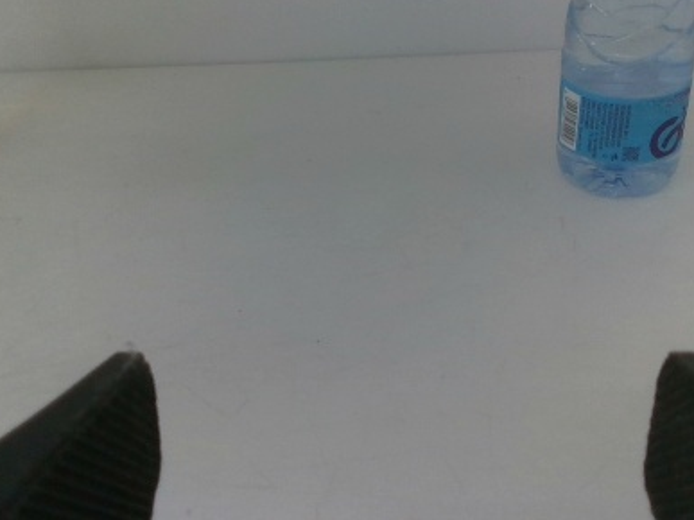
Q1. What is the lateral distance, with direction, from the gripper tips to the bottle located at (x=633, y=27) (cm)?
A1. 12.5 centimeters right

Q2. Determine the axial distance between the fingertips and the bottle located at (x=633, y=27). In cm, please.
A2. 29.8 centimeters

